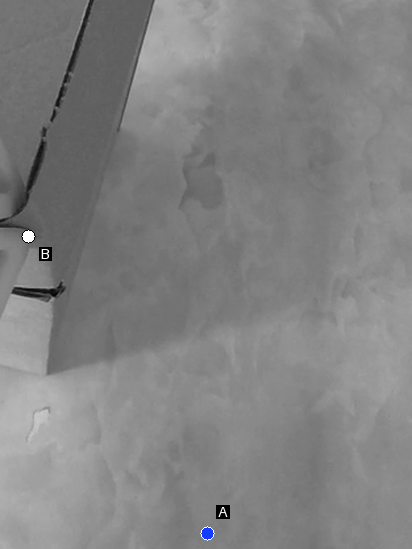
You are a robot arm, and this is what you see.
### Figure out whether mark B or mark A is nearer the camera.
mark B

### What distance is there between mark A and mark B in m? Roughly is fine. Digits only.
0.22

